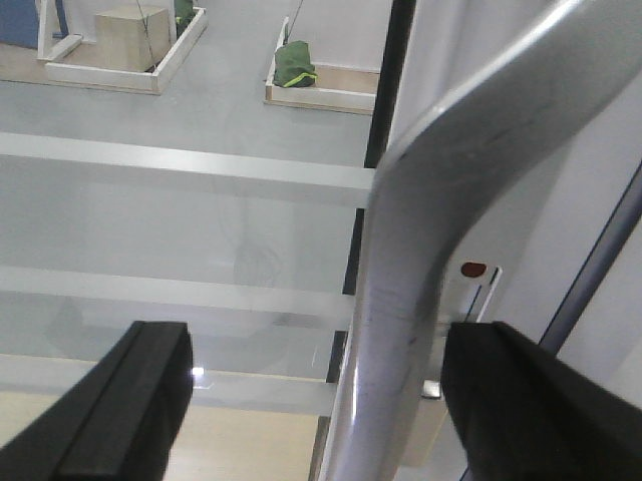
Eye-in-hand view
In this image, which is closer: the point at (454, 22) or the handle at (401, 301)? The handle at (401, 301)
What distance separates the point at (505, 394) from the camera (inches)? 3 in
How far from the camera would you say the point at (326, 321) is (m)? 0.22 m
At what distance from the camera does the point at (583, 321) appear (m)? 0.20 m
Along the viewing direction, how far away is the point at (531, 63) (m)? 0.09 m
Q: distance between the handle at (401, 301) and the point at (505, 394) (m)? 0.04 m
